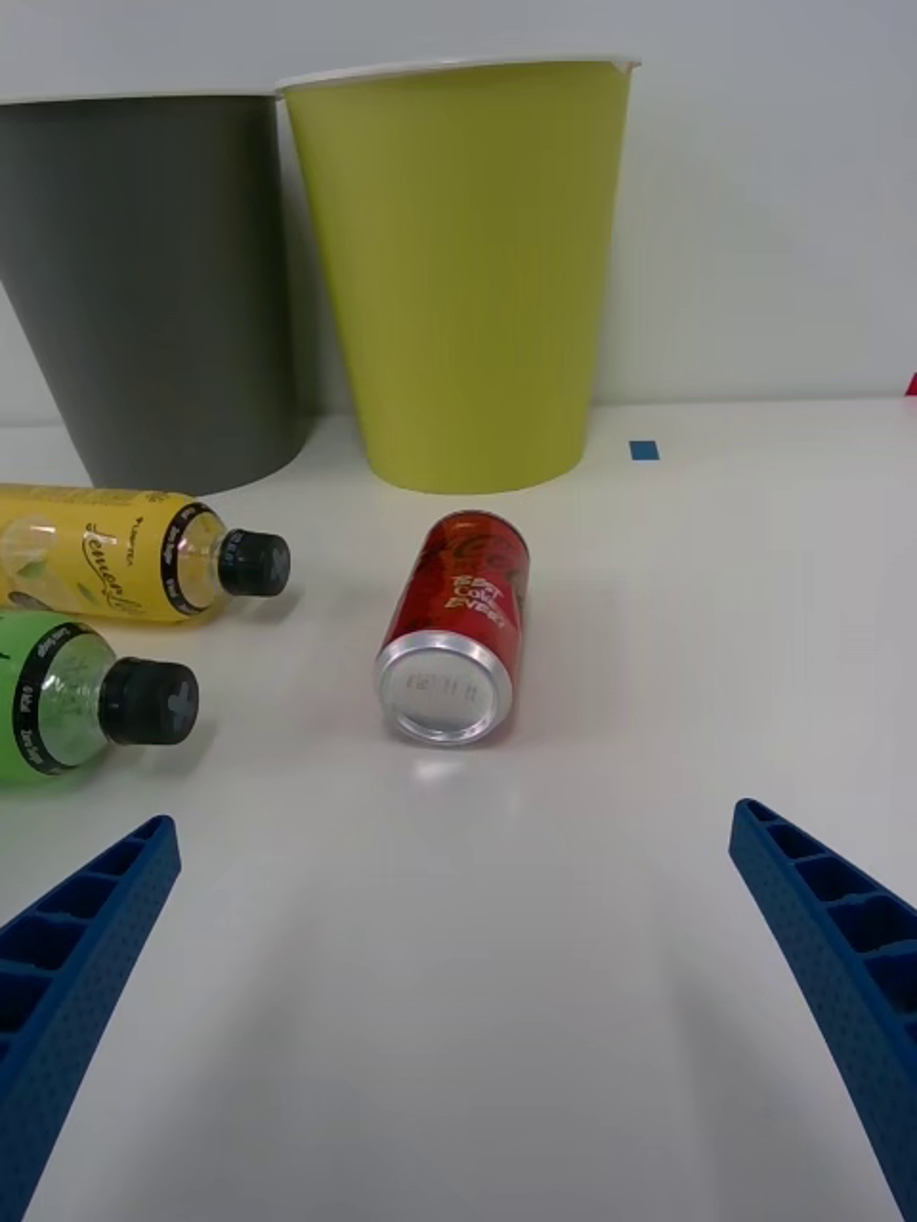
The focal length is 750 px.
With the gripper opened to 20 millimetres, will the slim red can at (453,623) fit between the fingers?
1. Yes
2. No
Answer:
2. No
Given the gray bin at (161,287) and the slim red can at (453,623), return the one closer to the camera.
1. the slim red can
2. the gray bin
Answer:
1. the slim red can
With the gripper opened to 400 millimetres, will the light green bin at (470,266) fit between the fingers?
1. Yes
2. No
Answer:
1. Yes
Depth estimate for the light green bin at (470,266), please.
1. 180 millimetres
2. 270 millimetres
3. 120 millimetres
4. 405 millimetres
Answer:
4. 405 millimetres
